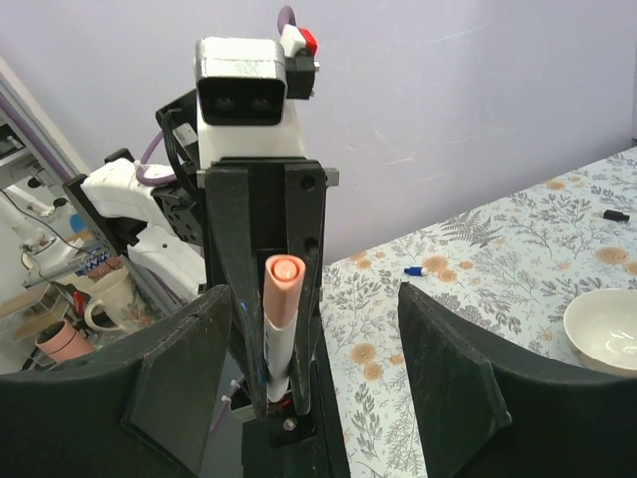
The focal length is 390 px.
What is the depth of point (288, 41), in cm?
20.1
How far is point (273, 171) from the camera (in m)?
0.210
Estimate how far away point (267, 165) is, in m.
0.209
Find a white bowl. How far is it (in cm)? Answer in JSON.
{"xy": [600, 319], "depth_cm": 47.5}
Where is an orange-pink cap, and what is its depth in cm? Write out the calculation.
Pixel: (284, 269)
Opposite edges: (264, 287), (300, 293)
Size in pixels = sqrt((300 - 264)^2 + (293 - 287)^2) = 36 px
True size ≈ 1.1 cm
Depth = focal length * true size / size in pixels = 390 * 1.1 / 36 = 11.9 cm
